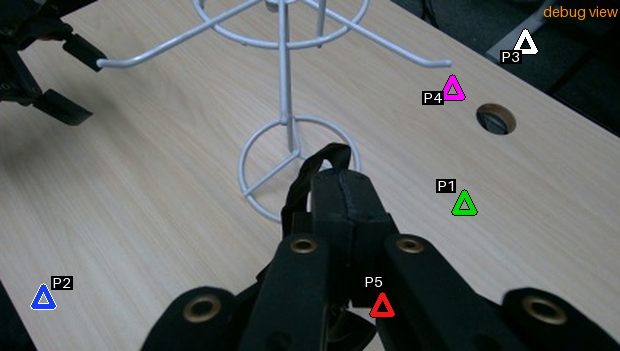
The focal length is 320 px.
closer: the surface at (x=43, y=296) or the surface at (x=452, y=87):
the surface at (x=43, y=296)
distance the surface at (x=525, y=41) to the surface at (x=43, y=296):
1684 mm
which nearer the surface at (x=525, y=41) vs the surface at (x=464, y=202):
the surface at (x=464, y=202)
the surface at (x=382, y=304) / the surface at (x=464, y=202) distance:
306 mm
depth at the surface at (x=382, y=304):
80 mm
